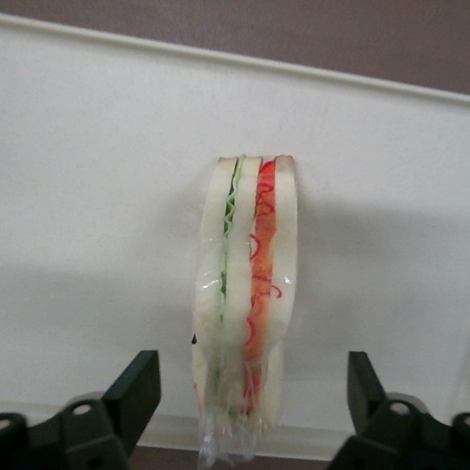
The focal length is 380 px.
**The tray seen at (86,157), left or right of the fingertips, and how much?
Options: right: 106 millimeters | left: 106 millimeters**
left: 106 millimeters

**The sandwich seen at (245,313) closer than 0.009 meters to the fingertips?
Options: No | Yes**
No

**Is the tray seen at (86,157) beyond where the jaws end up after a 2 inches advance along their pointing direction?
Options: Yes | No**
Yes

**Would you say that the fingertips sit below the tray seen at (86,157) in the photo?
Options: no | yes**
yes

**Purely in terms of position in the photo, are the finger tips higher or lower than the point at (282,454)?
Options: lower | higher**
higher

